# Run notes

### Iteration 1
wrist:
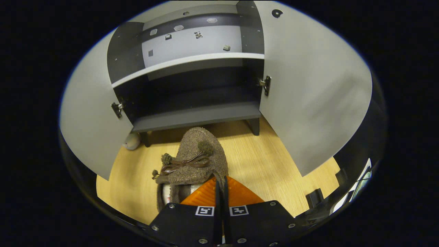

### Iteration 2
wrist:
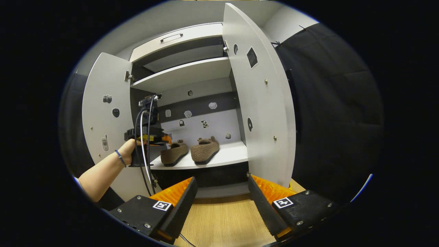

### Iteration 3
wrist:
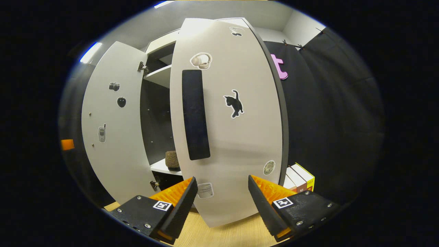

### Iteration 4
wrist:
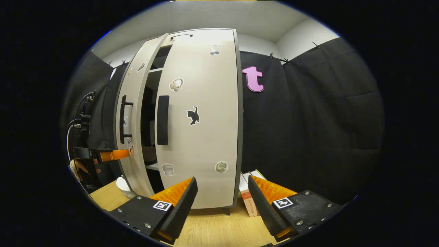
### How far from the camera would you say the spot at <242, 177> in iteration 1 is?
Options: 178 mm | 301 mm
301 mm

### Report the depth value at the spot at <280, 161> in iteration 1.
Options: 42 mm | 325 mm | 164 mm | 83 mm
325 mm

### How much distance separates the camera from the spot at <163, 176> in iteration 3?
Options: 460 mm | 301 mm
460 mm

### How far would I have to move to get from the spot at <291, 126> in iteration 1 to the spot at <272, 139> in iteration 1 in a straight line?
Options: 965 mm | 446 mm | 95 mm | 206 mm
206 mm

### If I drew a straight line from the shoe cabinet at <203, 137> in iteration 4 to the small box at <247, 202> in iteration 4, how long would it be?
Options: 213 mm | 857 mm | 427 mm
427 mm

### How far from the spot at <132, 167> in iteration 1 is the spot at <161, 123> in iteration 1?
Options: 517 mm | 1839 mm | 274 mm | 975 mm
274 mm

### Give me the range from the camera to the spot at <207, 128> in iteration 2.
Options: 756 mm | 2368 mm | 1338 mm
756 mm

